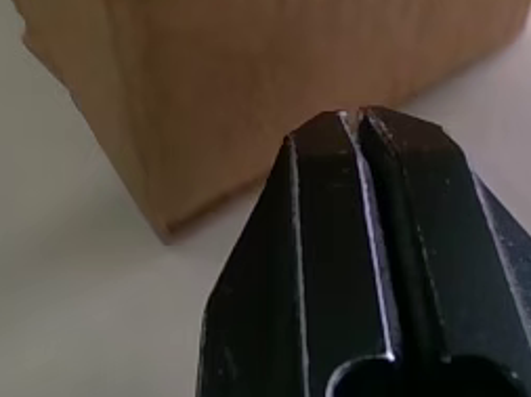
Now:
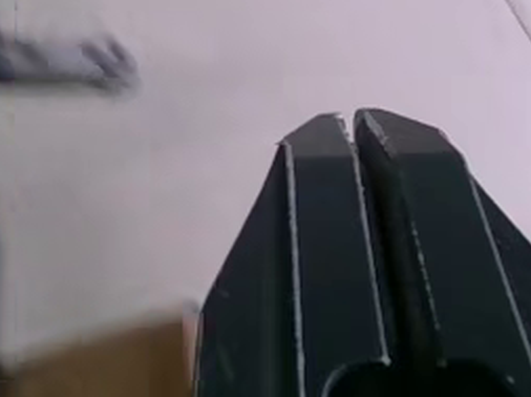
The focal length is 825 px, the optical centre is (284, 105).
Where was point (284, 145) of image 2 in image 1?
on the gripper
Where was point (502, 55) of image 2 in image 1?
out of view
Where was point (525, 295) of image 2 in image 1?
on the gripper
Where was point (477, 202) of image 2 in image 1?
on the gripper
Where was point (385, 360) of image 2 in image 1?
on the gripper
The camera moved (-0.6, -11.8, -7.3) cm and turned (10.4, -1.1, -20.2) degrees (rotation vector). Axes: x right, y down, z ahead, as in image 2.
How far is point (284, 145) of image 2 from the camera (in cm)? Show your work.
Same point in image 1: it moves with the camera, so can't triangulate
Estimated depth ≈ 8.1 cm
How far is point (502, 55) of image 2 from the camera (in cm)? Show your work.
Same point in image 1: out of view, so can't triangulate
Estimated depth ≈ 37.9 cm
